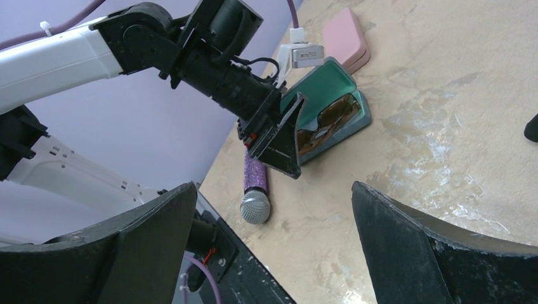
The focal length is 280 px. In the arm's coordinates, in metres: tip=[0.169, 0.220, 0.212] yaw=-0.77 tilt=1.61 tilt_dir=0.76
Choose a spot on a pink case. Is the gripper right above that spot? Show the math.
Pink case: at (346, 47)
Spot straight below the gripper: (438, 295)
Error right in the image: about 0.038 m (as if seen from straight overhead; perspective puts the point's pixel left of the landing spot)
Error up in the image: about 0.379 m
Image right, in the arm's axes = (cos(yaw), sin(yaw)) = (cos(-0.77), sin(-0.77)) = (0.718, -0.696)
Image up, in the arm's axes = (-sin(yaw), cos(yaw)) = (0.696, 0.718)
Move = error right * image right + error up * image up = 0.038 * (0.718, -0.696) + 0.379 * (0.696, 0.718) = (0.291, 0.246) m
New position = tip + move = (0.169, 0.220) + (0.291, 0.246) = (0.460, 0.466) m
Length of the move = sqrt(0.291^2 + 0.246^2) = 0.381 m
Lined up (within 0.02 m)? 0.381 >= 0.02, so no
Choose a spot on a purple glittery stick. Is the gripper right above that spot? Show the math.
Purple glittery stick: at (256, 183)
Spot straight below the gripper: (438, 295)
Error right in the image: about -0.202 m
Error up in the image: about 0.228 m
Image right, in the arm's axes = (cos(yaw), sin(yaw)) = (cos(-0.77), sin(-0.77)) = (0.718, -0.696)
Image up, in the arm's axes = (-sin(yaw), cos(yaw)) = (0.696, 0.718)
Move = error right * image right + error up * image up = -0.202 * (0.718, -0.696) + 0.228 * (0.696, 0.718) = (0.014, 0.304) m
New position = tip + move = (0.169, 0.220) + (0.014, 0.304) = (0.183, 0.524) m
Length of the move = sqrt(0.014^2 + 0.304^2) = 0.304 m
Lined up (within 0.02 m)? 0.304 >= 0.02, so no
